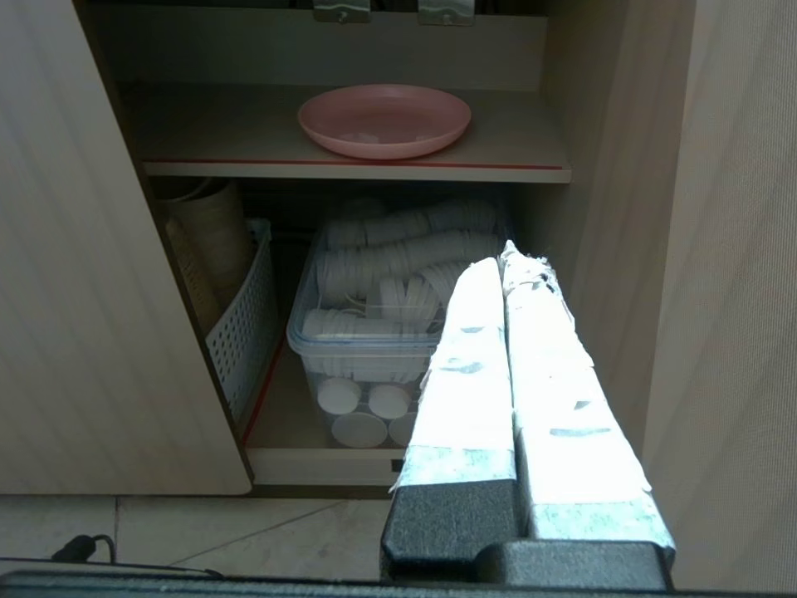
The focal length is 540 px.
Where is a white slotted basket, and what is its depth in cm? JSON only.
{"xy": [243, 335], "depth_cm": 78.7}
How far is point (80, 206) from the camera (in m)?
0.461
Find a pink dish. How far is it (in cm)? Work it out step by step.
Location: (369, 121)
Opposite edges: (300, 122), (469, 122)
Span in pixels = 469 − 300 = 169 px
True span ≈ 19.2 cm
Depth = focal length × true span ÷ span in pixels = 540 × 19.2 ÷ 169 = 61.3 cm
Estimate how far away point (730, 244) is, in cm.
28.5
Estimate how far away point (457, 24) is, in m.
0.735
